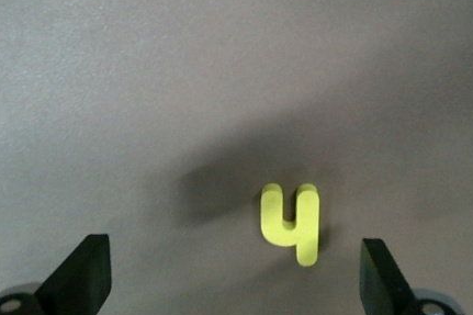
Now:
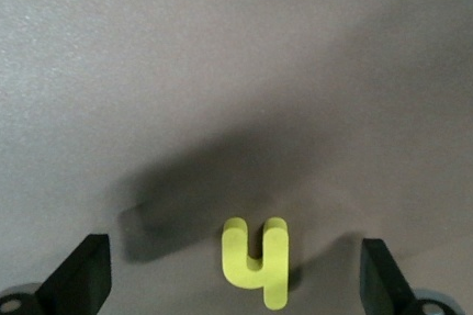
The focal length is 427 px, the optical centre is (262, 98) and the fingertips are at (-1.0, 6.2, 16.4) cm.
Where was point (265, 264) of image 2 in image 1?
[298, 224]
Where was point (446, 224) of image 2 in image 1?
[459, 191]
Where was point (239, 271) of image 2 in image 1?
[276, 230]
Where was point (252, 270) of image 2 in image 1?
[287, 229]
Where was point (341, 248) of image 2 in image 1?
[366, 213]
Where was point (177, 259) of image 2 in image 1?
[220, 221]
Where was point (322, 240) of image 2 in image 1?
[348, 205]
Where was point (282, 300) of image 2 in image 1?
[313, 257]
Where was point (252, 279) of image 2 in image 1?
[287, 237]
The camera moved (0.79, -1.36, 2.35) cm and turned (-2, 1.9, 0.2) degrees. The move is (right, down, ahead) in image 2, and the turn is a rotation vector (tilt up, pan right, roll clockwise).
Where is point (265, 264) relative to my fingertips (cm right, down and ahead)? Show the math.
Match in image 1: (298, 224)
Lens distortion: small
Without the rotation = (298, 224) rotated by (2, -1.9, -0.2) degrees = (284, 208)
Disparity in y = 208 - 264 = -56 px
Pixels from centre = 208 - 98 = 110 px
Depth = (focal length * move down - pixels from centre * move ahead) / disparity = (427 * (-1.36) - 110 * 2.35) / (-56) = (-580.72 - 258.5) / (-56) = -839.22 / (-56) = 15.0 cm
Right of the camera = (x - centre x) * depth / focal length = (265 - 262) * 15.0 / 427 = 0.1 cm
Down from the camera = (y - centre y) * depth / focal length = (264 - 98) * 15.0 / 427 = 5.8 cm
Offset = (right, down, depth) - fingertips = (0.1, 5.8, 15.0) - (-1.0, 6.2, 16.4) = (1.1, -0.4, -1.4) cm
Between the fingers? yes
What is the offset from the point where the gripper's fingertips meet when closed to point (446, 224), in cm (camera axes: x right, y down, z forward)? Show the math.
Match in image 1: (459, 191)
Lens distortion: small
Without the rotation = (459, 191) rotated by (2, -1.9, -0.2) degrees = (441, 174)
Disparity in y = 174 - 224 = -50 px
Pixels from centre = 174 - 98 = 76 px
Depth = (focal length * move down - pixels from centre * move ahead) / disparity = (427 * (-1.36) - 76 * 2.35) / (-50) = (-580.72 - 178.6) / (-50) = -759.32 / (-50) = 15.2 cm
Right of the camera = (x - centre x) * depth / focal length = (446 - 262) * 15.2 / 427 = 6.5 cm
Down from the camera = (y - centre y) * depth / focal length = (224 - 98) * 15.2 / 427 = 4.5 cm
Offset = (right, down, depth) - fingertips = (6.5, 4.5, 15.2) - (-1.0, 6.2, 16.4) = (7.5, -1.7, -1.2) cm
Between the fingers? no
